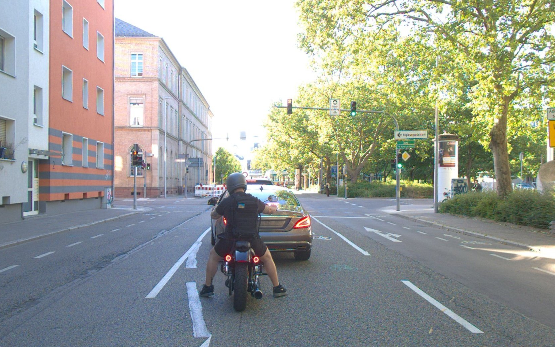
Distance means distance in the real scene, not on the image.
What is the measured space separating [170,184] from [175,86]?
34.2 feet

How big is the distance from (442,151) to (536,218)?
15.4 m

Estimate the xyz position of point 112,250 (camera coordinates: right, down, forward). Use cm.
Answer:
(-380, 170, 1234)

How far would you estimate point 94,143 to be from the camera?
1083 inches

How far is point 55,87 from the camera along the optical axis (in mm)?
22303

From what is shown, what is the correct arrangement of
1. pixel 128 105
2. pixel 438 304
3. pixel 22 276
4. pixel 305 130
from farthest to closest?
pixel 305 130 → pixel 128 105 → pixel 22 276 → pixel 438 304

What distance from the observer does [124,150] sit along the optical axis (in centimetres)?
4793

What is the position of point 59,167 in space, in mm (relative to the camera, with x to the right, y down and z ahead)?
(-9211, -246, 22703)

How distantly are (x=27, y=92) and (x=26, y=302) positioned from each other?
47.1ft

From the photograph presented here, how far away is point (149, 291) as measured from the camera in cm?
761

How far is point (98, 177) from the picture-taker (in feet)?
92.5

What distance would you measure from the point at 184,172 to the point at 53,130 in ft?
136

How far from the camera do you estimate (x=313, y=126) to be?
60942 mm

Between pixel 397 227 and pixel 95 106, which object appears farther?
pixel 95 106

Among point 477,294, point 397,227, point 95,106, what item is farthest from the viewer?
point 95,106

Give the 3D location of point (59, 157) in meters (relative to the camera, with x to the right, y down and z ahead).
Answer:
(-9.22, -0.64, 22.73)

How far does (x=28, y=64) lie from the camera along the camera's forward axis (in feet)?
64.5

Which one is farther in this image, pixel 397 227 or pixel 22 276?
pixel 397 227

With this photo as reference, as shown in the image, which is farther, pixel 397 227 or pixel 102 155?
pixel 102 155

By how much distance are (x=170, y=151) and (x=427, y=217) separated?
36.3 metres

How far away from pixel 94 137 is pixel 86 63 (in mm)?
3620

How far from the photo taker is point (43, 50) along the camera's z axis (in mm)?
21199

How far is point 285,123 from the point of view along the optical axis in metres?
74.7
